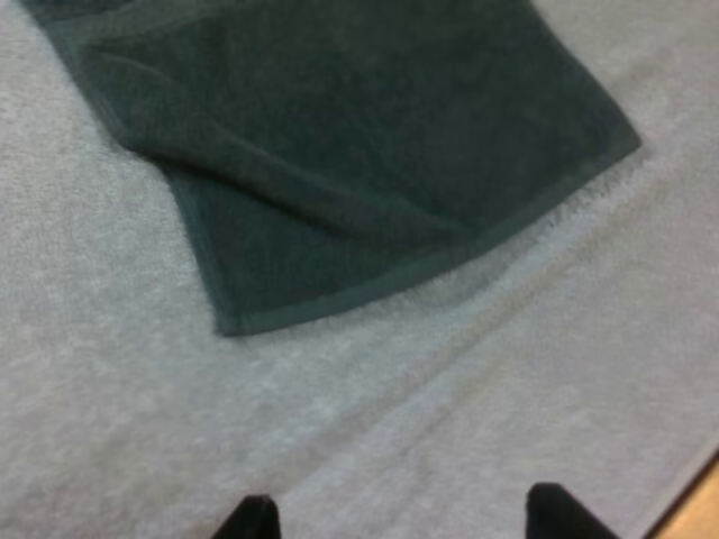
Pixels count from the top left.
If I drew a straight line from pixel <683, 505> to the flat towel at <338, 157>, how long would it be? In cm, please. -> 24.5
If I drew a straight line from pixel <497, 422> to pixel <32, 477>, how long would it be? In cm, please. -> 21.0
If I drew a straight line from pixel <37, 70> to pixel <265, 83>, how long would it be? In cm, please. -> 11.0
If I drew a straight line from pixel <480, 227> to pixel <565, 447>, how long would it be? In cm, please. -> 11.9
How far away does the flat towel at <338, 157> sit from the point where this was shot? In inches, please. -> 13.8
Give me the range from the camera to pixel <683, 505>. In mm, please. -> 342
